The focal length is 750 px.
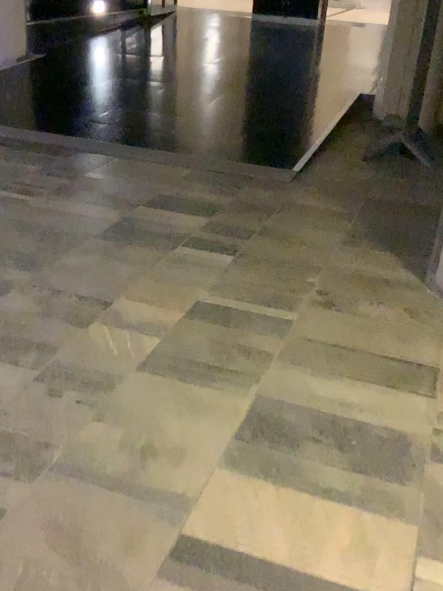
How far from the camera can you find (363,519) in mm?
2116

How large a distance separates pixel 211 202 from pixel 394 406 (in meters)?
2.29

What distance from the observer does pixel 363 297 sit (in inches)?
139

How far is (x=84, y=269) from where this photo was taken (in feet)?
11.6

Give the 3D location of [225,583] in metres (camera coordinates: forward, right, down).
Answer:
(1.86, 0.01, 0.71)

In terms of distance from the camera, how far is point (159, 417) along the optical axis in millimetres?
2496

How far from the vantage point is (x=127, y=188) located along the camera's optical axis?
4.81 metres

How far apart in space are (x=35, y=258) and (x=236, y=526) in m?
2.00

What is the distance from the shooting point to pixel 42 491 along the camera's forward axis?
210 cm

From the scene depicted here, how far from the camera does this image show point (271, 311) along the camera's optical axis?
130 inches

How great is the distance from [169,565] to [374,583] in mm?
518

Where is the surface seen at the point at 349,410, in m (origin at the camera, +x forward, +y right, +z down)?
(2.63, 0.44, 0.40)

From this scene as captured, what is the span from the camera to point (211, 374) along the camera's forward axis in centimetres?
277

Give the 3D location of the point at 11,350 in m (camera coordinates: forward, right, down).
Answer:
(2.81, -0.80, 0.21)

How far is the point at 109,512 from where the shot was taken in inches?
80.6
